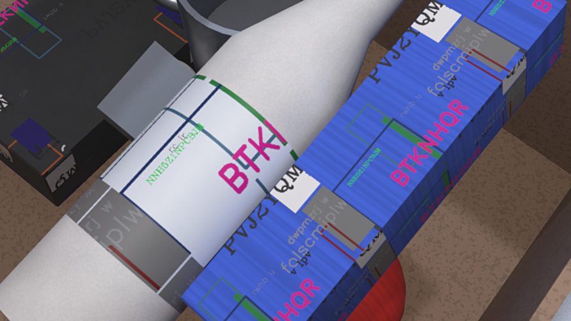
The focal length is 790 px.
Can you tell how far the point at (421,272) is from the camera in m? about 0.441 m
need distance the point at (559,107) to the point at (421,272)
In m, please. about 0.120 m
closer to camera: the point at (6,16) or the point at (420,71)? the point at (420,71)
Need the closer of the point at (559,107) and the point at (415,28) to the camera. the point at (415,28)
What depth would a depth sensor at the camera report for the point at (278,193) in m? about 0.304 m
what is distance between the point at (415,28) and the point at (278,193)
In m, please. about 0.085 m
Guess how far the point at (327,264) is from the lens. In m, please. about 0.288 m
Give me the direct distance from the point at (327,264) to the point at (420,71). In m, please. about 0.083 m
